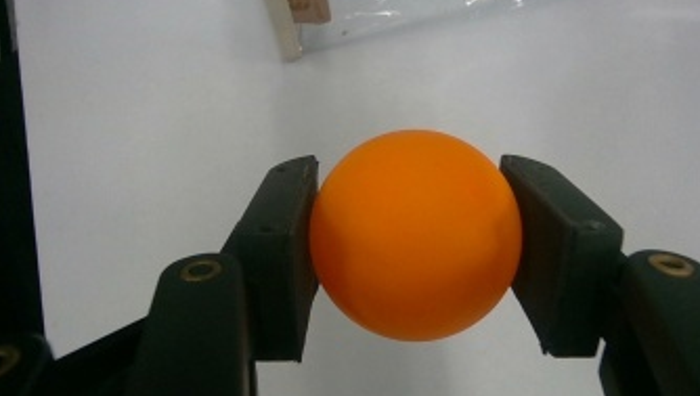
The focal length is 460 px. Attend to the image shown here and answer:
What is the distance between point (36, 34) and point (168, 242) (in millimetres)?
151

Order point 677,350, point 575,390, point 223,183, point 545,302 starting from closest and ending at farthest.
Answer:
point 677,350 → point 545,302 → point 575,390 → point 223,183

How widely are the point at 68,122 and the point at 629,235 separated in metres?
0.30

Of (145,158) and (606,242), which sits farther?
(145,158)

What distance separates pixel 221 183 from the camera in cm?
24.6

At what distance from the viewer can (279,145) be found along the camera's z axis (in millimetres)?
242

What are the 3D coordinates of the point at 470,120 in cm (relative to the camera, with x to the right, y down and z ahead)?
(6.0, -3.8, 22.3)

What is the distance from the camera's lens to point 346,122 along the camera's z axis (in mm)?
236

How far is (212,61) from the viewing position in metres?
0.25

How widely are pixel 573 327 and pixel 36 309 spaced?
39.5 cm

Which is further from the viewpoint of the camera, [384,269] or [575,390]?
[575,390]

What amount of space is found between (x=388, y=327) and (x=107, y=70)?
24.9 centimetres

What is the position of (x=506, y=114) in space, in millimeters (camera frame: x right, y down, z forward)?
(77, -41, 220)

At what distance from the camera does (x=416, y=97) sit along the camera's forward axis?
23.0cm

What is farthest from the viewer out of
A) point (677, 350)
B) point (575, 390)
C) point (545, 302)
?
point (575, 390)

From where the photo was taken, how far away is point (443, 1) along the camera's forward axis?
0.23 metres

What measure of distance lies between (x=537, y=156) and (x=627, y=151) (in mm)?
41

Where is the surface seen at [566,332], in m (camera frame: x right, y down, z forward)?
(0.039, 0.024, 0.079)

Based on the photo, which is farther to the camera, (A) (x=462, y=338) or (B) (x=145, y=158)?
(B) (x=145, y=158)

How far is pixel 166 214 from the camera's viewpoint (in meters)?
0.25

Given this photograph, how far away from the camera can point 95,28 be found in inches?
10.68

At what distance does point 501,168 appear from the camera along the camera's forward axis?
0.352 feet
